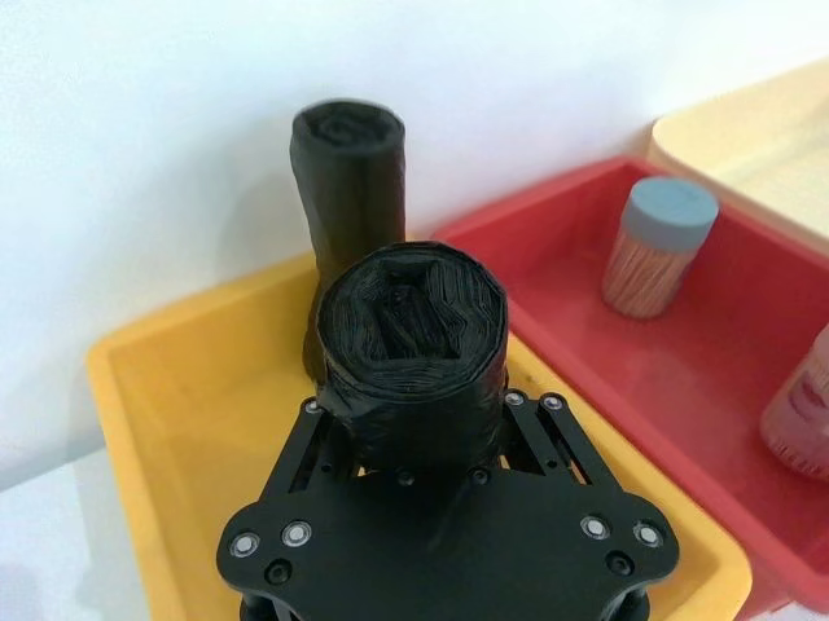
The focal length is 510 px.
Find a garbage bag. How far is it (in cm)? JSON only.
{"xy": [412, 322], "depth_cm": 11.8}
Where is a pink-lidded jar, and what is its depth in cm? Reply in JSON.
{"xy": [795, 417], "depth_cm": 24.7}
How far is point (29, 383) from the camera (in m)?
0.25
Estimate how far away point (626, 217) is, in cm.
31.6
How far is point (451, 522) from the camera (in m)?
0.11
